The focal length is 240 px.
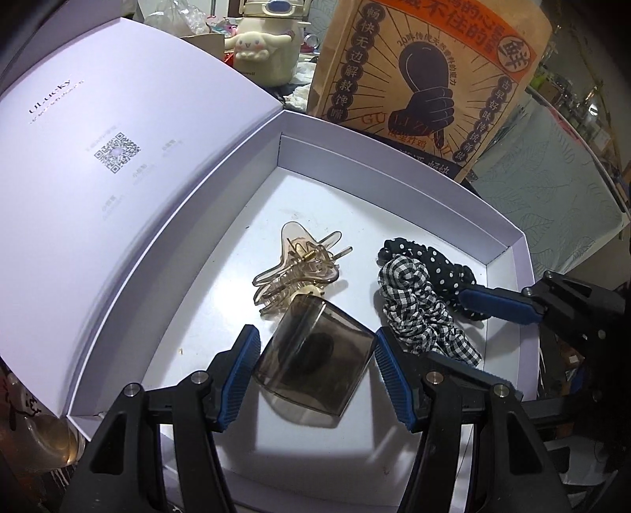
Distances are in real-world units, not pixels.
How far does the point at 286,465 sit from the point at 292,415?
0.102ft

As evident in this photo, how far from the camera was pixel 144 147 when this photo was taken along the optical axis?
8.4 centimetres

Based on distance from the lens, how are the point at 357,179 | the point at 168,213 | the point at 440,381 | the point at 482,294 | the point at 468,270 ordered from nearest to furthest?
the point at 440,381 < the point at 168,213 < the point at 482,294 < the point at 468,270 < the point at 357,179

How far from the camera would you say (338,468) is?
100 mm

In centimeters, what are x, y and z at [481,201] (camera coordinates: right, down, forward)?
(12.7, -4.9, 14.7)

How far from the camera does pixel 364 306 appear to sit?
14.9 centimetres

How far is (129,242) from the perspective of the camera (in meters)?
0.08

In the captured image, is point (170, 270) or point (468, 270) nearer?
point (170, 270)

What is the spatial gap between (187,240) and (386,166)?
14.0 cm

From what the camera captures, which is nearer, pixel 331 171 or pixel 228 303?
pixel 228 303

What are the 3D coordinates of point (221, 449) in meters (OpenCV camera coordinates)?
(-0.050, 0.097, 0.095)

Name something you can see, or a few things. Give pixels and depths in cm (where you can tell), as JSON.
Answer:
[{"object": "checked headband", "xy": [418, 304], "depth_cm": 13.1}, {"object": "brown printed paper bag", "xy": [426, 71]}, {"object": "cream plush-shaped bottle", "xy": [268, 43]}, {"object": "smoky grey translucent hair clip", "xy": [316, 359], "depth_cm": 9.0}, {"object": "white open box", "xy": [509, 237], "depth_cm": 15.5}, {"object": "box lid", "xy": [99, 178]}]

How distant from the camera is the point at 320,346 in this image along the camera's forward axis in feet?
0.30

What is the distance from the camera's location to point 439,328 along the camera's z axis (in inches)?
5.08

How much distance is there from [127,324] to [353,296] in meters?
0.13

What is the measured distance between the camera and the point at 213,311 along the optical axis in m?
0.13

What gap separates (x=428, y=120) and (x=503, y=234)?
11.0cm

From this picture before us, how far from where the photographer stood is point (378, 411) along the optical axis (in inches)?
4.71
